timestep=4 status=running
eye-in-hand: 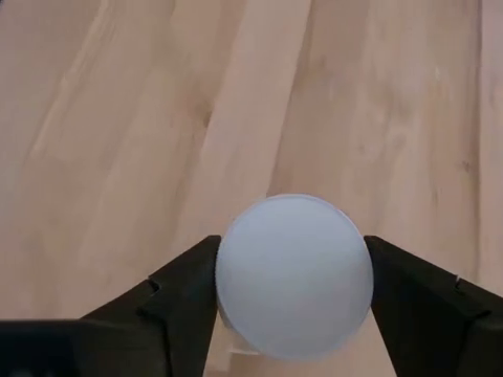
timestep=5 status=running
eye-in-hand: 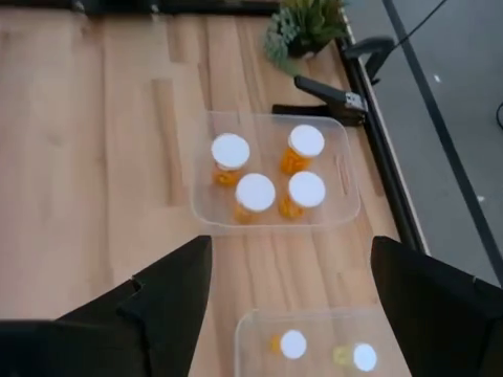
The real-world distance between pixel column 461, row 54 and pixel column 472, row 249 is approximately 121 centimetres.
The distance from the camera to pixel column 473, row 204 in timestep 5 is 154 centimetres.
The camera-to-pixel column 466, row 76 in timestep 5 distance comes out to 189 centimetres.
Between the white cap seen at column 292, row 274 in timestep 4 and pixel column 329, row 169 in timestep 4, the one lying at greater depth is pixel column 329, row 169 in timestep 4.
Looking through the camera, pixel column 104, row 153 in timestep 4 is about 20 centimetres away.
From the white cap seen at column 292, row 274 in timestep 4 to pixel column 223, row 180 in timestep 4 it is 12 centimetres.
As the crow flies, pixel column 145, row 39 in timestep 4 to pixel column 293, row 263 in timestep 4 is 20 centimetres.
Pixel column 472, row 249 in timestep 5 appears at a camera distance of 144 centimetres.
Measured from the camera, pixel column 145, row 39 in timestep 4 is 23 centimetres away.
